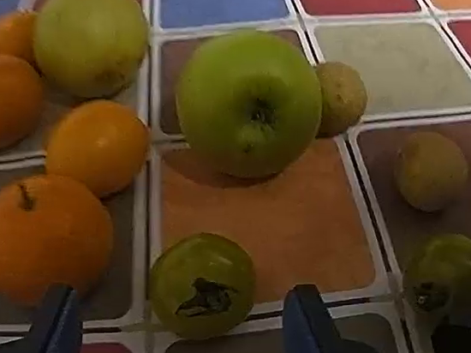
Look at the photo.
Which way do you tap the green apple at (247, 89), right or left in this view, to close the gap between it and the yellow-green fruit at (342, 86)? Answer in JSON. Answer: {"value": "right"}
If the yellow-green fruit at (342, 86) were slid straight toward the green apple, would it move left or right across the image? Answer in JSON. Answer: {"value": "left"}
